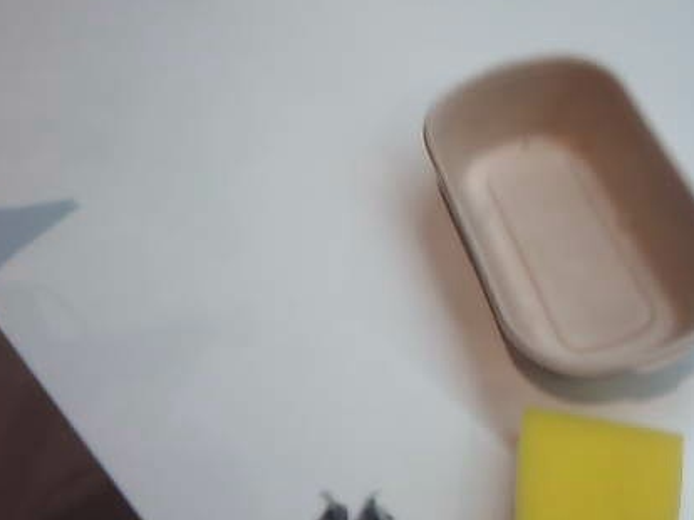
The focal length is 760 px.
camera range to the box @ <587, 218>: 40.5 centimetres
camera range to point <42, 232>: 49.3 centimetres
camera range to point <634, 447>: 31.1 centimetres
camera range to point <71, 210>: 49.8 centimetres
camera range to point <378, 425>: 37.5 centimetres
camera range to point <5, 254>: 49.0 centimetres
